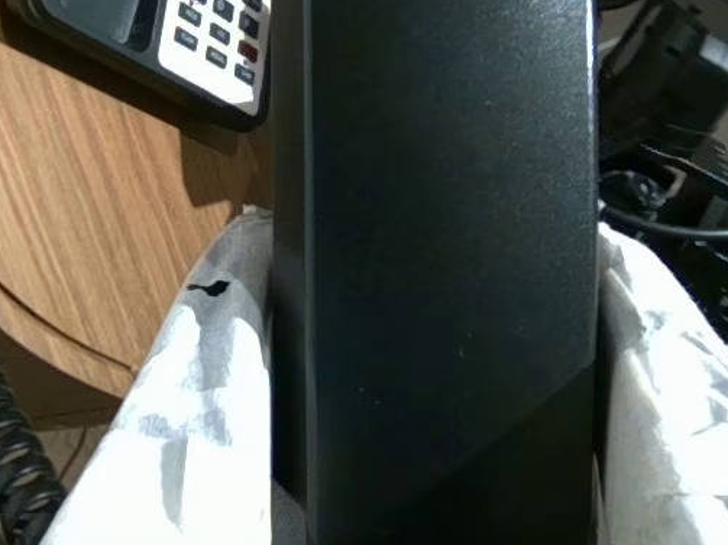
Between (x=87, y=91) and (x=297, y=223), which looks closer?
(x=297, y=223)

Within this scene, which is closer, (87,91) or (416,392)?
(416,392)

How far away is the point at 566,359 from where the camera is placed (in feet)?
0.315

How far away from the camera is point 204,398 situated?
8.1cm

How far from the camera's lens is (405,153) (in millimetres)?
94

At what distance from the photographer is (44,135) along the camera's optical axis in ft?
1.282

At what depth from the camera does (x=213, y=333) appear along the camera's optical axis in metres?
0.091

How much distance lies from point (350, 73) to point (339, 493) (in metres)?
0.042

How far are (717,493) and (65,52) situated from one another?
0.389 meters

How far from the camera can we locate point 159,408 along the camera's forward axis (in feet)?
0.259

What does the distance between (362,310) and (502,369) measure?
0.015m

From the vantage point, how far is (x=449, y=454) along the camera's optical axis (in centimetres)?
9.5

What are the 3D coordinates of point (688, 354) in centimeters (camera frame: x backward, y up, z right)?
(-8.9, -0.8, 3.0)

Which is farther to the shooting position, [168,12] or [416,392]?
[168,12]

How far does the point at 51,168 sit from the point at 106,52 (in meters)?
0.056

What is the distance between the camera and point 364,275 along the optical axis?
9.4cm

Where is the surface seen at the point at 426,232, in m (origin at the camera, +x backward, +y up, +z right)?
(-0.095, 0.004, 0.006)

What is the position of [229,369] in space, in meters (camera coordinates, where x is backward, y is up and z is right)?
(-0.085, -0.009, -0.012)

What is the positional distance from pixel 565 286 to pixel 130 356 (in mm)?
334

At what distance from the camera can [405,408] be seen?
95 millimetres
